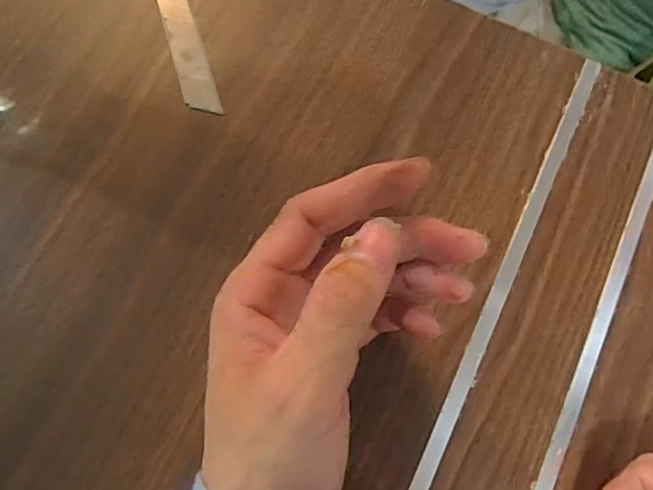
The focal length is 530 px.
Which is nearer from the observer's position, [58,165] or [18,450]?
[18,450]

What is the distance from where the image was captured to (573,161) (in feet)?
0.948

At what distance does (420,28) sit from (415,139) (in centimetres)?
7.2

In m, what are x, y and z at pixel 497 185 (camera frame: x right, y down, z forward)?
(0.088, -0.031, 0.280)

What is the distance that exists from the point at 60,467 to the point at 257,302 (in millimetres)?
126

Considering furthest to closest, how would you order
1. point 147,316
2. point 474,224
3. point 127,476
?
1. point 474,224
2. point 147,316
3. point 127,476

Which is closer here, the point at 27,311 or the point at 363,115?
the point at 27,311

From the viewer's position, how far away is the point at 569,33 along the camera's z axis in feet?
4.432

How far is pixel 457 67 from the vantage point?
0.300 metres

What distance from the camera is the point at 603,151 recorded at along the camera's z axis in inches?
11.51

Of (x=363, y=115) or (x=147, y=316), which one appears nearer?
(x=147, y=316)

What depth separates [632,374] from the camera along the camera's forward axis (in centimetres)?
25.7

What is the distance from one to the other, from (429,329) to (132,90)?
0.650ft

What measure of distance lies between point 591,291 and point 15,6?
1.116 feet

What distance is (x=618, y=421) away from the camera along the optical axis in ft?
0.824

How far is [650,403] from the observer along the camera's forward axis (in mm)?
255

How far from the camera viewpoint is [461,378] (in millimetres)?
250

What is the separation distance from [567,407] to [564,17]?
4.491ft

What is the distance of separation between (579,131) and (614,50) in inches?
47.00

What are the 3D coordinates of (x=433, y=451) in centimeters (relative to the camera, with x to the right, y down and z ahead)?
(4.8, 9.3, 23.9)

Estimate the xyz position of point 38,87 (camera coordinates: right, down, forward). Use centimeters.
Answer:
(-15.3, -8.3, 27.2)

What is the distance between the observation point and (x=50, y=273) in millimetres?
246

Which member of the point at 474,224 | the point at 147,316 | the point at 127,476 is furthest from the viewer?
the point at 474,224
